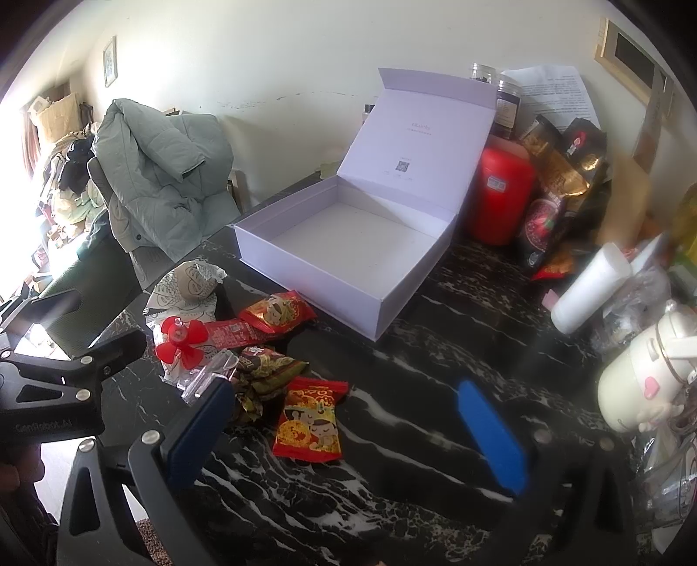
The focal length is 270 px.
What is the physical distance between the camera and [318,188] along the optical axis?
1.361 feet

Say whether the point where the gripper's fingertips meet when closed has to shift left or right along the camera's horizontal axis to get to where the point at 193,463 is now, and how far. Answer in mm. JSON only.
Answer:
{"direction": "left", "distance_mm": 51}

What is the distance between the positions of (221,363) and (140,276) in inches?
29.08

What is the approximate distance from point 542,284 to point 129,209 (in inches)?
38.79

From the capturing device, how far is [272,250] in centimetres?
29.1

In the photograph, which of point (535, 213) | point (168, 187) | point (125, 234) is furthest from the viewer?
point (168, 187)

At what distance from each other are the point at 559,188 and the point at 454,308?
0.258m

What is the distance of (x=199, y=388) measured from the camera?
0.181 meters

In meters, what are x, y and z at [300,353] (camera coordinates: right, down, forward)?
(-0.046, 0.052, 0.261)

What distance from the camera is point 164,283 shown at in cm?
24.0

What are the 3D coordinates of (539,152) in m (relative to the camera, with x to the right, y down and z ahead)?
(0.363, -0.279, 0.344)

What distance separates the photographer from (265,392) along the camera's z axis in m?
0.187

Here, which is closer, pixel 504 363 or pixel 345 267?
pixel 504 363

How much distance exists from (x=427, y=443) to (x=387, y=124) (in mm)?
483

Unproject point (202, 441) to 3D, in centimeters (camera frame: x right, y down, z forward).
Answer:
(-4.9, 4.8, 7.4)

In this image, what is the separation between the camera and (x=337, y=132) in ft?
2.044

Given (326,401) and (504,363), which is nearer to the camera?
(326,401)

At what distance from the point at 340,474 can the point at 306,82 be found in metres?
0.834

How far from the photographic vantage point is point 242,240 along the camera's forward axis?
32.1cm

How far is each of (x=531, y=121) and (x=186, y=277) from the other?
0.636m

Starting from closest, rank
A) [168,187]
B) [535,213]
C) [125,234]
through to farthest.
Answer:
[535,213] → [125,234] → [168,187]

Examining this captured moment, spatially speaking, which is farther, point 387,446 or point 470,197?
point 470,197

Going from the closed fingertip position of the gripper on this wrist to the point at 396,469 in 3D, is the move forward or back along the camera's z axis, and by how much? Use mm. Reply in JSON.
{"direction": "forward", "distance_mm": 56}

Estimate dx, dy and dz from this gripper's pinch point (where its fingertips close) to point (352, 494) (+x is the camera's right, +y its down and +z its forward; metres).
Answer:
(0.004, 0.115, 0.041)

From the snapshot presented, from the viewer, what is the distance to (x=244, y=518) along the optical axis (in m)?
0.149

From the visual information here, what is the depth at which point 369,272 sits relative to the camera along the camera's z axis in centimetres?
34.0

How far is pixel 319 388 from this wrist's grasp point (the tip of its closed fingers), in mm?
97
